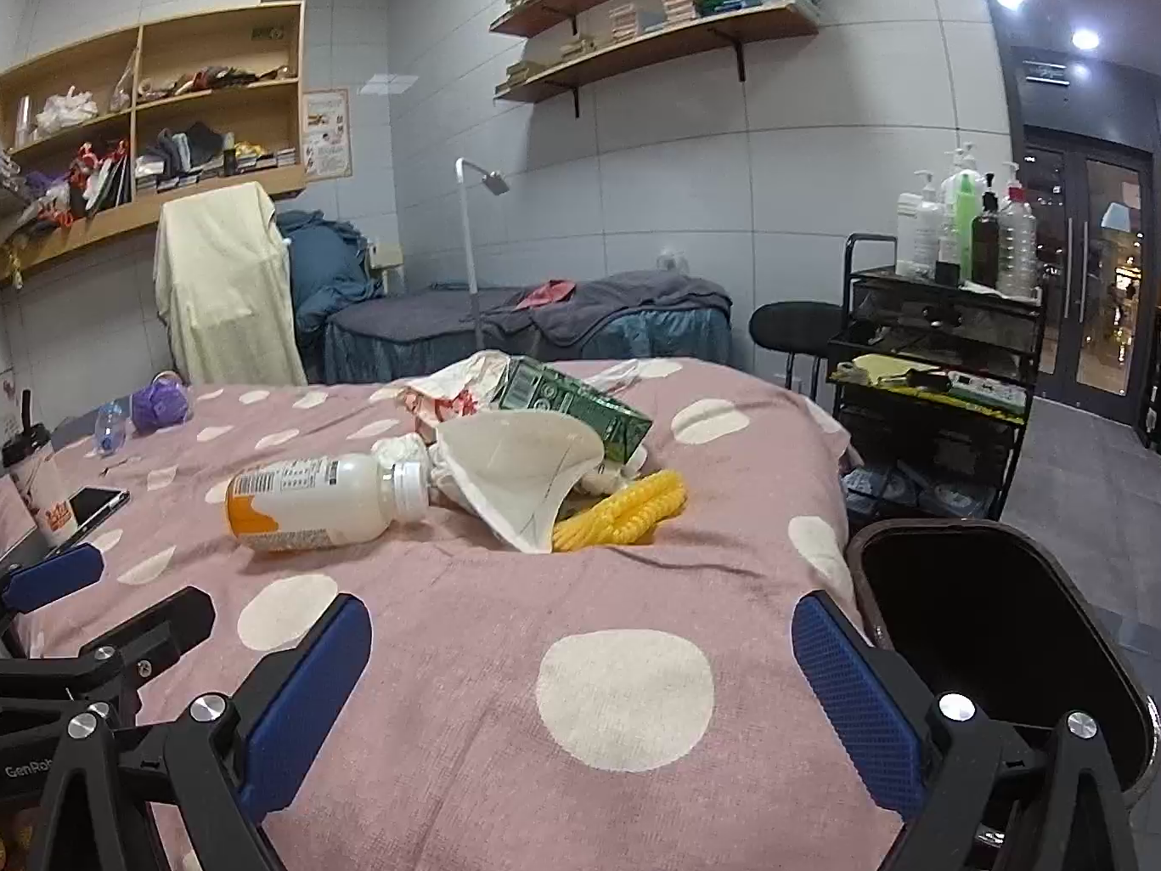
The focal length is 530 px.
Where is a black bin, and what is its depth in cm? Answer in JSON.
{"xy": [984, 614], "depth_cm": 36.2}
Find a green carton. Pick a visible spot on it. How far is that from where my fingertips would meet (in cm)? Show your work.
Where the fingertips would meet: at (587, 598), depth ≈ 12.9 cm
Green carton: at (531, 384), depth ≈ 38.2 cm
Ahead = object depth - fingertip depth = 38.2 - 12.9 = 25.3 cm
Right of the fingertips ≈ -3.9 cm
Down from the fingertips ≈ -8.7 cm
Distance = √(ahead² + right² + down²) = √(25.3² + (-3.9)² + (-8.7)²) = 27.0 cm
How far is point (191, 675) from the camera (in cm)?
20.2
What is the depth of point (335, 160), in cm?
250.0
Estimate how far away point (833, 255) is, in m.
1.175
